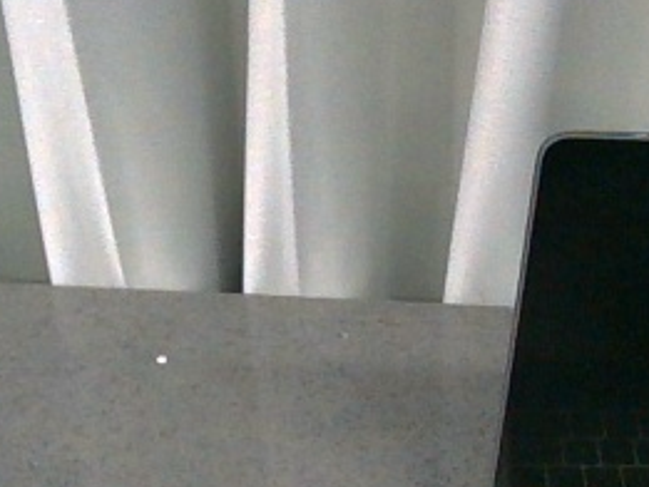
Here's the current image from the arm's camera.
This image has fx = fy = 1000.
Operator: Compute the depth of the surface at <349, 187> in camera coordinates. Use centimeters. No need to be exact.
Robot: 61 cm
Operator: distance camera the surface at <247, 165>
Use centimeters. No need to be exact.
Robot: 61 cm
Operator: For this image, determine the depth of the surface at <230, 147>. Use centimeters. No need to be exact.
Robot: 65 cm
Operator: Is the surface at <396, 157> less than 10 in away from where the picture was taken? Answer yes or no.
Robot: no
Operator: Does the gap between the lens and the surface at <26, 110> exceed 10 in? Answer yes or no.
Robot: yes
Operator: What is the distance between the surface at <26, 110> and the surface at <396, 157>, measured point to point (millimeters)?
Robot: 221 mm
